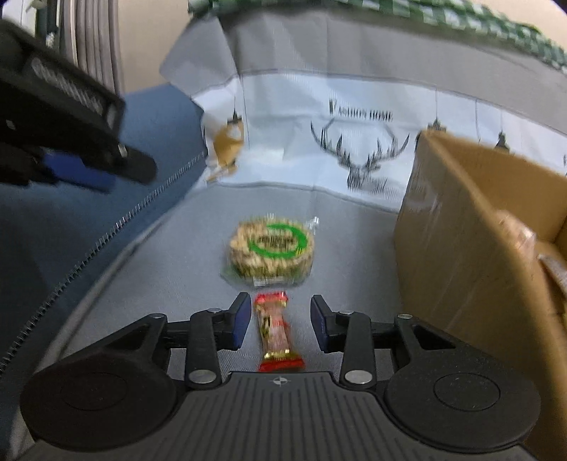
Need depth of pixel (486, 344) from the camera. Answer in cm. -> 7.7 cm
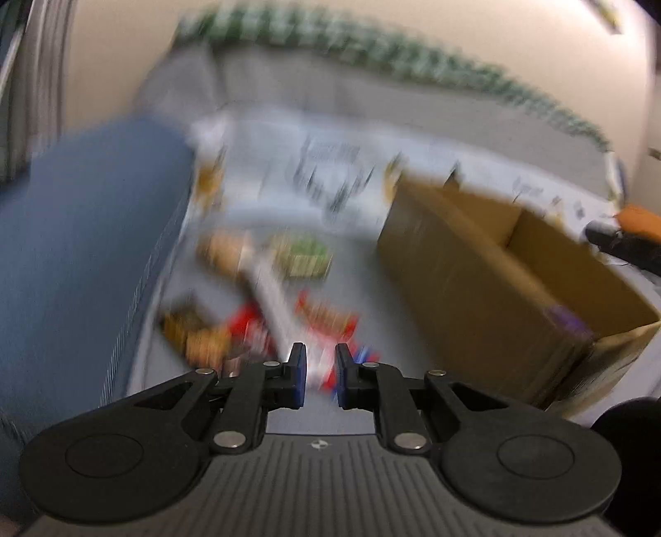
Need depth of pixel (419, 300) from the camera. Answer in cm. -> 33.8 cm
